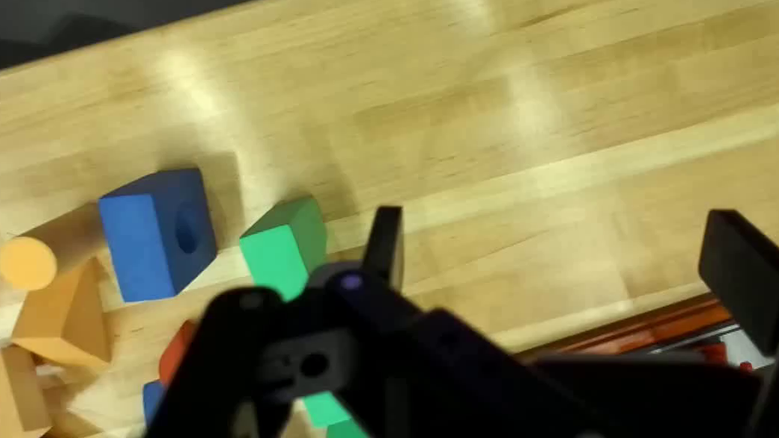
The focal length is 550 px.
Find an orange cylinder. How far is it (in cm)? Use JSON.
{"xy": [27, 263], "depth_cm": 36.1}
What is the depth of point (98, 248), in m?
0.412
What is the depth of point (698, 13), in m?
0.415
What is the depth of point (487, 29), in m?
0.413
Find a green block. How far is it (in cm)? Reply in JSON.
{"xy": [276, 257], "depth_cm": 36.2}
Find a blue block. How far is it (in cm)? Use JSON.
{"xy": [148, 233], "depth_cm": 35.8}
